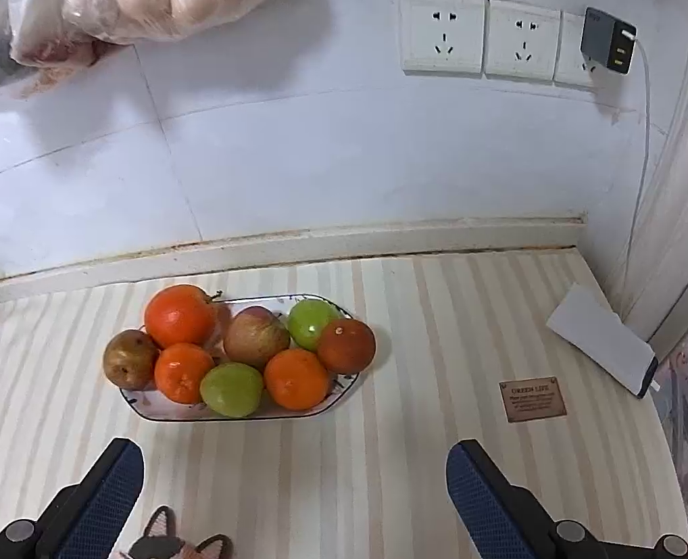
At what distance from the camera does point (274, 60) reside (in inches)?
14.79

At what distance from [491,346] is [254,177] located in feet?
1.105

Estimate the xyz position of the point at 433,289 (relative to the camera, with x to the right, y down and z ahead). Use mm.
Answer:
(113, 11, 521)

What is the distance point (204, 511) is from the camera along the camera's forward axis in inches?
13.19

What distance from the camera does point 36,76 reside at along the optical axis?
0.930 ft

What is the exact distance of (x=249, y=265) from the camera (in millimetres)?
559

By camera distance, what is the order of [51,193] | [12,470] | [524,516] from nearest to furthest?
[524,516], [12,470], [51,193]

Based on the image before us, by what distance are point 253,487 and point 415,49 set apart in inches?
18.05

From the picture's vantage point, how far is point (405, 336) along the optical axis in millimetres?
471

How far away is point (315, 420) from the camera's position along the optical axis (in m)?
0.403

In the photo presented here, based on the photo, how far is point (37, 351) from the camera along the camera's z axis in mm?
474

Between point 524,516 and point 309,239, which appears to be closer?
point 524,516

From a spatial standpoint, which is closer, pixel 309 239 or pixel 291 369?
pixel 291 369

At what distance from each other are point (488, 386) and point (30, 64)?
1.733 ft

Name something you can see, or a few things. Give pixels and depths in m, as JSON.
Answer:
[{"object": "white plate", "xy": [161, 411], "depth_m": 0.393}, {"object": "white card", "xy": [604, 337], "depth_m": 0.444}]

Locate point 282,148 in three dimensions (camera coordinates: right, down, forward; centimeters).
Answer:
(-6.6, -14.9, 45.4)

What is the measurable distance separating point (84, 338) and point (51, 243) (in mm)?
155

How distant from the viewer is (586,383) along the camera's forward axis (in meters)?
0.416
